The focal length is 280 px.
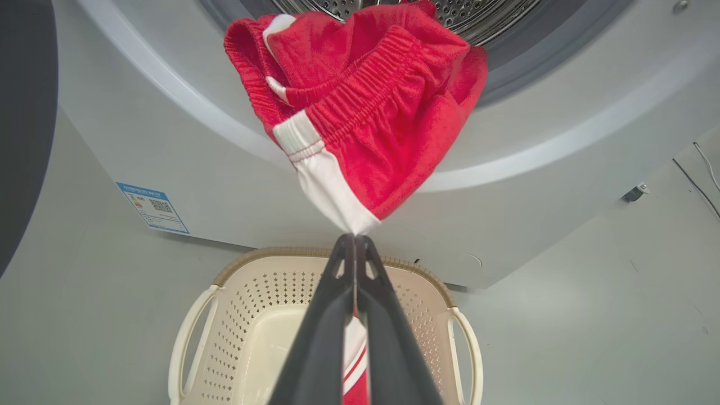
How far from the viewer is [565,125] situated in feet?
0.753

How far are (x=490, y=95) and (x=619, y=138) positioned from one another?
11.4 centimetres

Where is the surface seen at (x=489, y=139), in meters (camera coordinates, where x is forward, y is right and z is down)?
(0.254, 0.121, -0.069)

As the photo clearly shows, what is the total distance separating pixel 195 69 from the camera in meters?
0.241

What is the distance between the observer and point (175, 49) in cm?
23.0

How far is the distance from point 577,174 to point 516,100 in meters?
0.102

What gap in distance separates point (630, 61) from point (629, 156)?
8.6 centimetres

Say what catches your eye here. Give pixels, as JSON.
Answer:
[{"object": "basket", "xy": [247, 292]}, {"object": "red garment", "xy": [371, 112]}]

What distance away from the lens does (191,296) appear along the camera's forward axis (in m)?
0.378

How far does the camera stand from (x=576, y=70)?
0.671 feet

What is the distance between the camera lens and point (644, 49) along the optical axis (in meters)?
0.182

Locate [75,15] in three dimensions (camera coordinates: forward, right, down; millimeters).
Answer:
(213, -235, -166)

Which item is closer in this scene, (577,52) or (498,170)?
(577,52)

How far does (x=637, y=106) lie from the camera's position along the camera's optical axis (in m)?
0.199

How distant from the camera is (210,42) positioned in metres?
0.226

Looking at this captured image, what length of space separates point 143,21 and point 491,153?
318 mm
